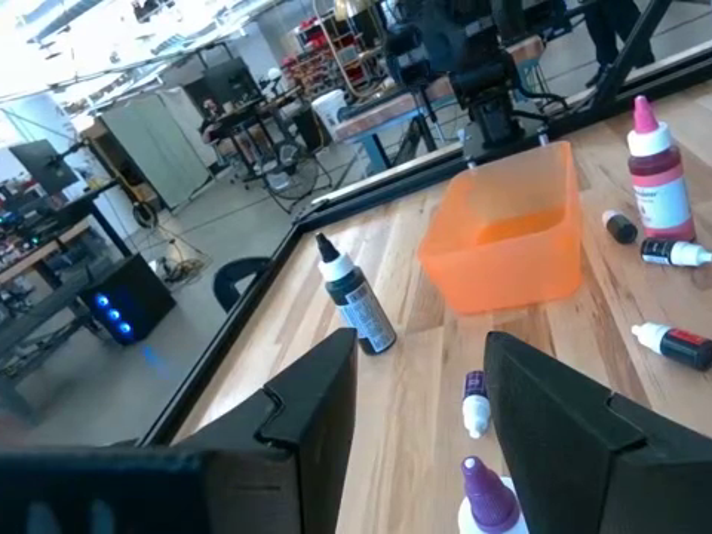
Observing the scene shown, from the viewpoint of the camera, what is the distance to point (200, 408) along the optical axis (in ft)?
1.654

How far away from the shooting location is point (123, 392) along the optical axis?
9.250 feet

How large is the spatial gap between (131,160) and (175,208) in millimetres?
616

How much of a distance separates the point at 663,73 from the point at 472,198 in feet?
1.318

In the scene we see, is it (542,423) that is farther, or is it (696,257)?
(696,257)

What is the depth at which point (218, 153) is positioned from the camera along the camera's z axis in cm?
526.4

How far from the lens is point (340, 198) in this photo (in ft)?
2.845

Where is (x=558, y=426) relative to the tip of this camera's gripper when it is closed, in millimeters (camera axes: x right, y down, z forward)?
(14, 4, -37)

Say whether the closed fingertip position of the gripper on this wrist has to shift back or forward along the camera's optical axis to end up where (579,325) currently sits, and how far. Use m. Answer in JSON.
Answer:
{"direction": "forward", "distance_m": 0.233}

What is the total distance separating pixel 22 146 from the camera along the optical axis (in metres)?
3.691

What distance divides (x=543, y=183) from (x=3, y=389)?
3.444 m

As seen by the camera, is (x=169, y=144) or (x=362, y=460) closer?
(x=362, y=460)

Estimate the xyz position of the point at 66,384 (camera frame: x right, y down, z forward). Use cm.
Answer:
(-196.1, 80.0, 335.2)

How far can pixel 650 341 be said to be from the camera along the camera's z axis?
0.283m

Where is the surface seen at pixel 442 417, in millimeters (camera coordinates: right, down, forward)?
(61, 105, 332)

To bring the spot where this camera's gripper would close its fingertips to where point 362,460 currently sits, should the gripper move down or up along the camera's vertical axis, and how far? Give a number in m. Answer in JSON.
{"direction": "down", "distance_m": 0.116}

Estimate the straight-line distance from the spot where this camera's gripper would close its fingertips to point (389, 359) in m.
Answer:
0.316

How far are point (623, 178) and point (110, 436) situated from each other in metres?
2.639

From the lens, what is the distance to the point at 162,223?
5307 millimetres

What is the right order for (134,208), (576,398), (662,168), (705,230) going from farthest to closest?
(134,208) → (705,230) → (662,168) → (576,398)

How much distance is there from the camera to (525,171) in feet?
1.596

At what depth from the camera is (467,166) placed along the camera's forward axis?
28.52 inches

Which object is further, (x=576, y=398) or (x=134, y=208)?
(x=134, y=208)

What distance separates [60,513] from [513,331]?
367 millimetres

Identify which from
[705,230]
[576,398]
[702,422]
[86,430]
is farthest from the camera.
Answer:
[86,430]

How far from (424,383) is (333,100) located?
5100 mm

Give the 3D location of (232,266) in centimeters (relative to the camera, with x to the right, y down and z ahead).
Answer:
(-17.9, -0.1, 71.2)
